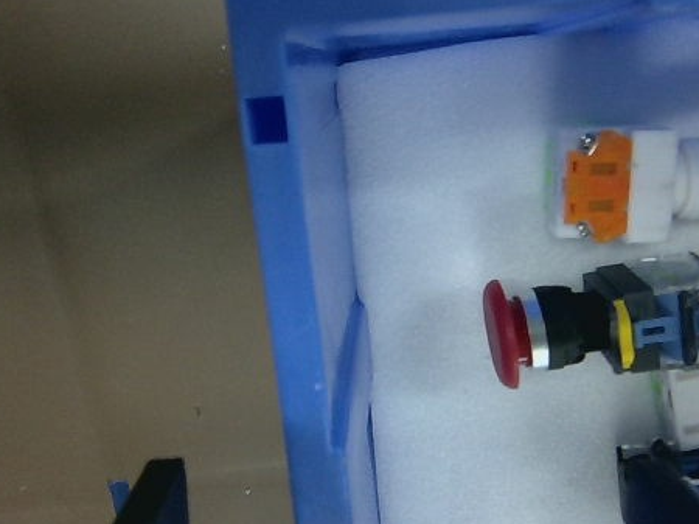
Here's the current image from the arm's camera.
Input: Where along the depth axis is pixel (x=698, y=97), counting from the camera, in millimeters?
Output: 248 mm
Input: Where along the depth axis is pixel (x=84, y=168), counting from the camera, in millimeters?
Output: 305 mm
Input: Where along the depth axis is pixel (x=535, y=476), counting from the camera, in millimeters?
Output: 292 mm
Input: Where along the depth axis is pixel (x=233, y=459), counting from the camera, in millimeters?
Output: 333 mm
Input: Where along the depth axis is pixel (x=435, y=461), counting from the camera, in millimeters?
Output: 293 mm
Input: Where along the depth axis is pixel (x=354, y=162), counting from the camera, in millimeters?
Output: 264 mm
